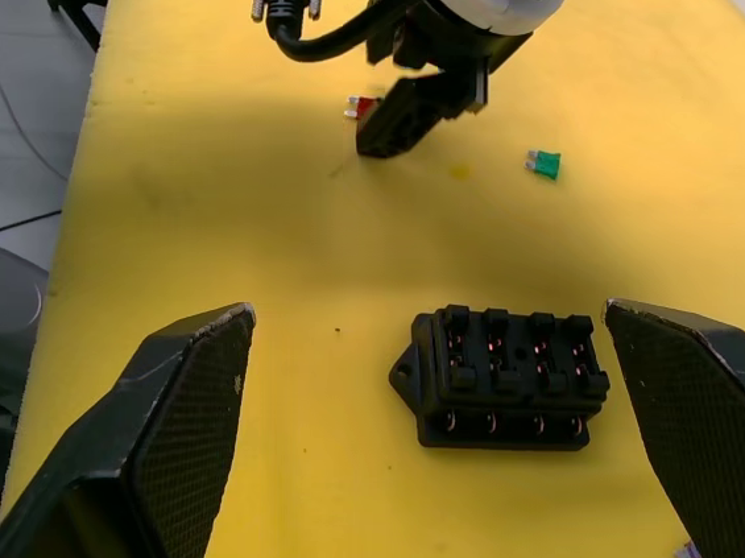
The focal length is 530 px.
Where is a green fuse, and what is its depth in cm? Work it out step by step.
Location: (542, 164)
Edge pixels: (526, 158), (559, 167)
Size in pixels = √((559 − 526)² + (167 − 158)²) = 34 px
True size ≈ 1.9 cm
Depth = focal length × true size / size in pixels = 530 × 1.9 / 34 = 29.6 cm
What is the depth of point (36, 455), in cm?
15.7
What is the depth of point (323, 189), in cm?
24.4
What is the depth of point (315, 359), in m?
0.194
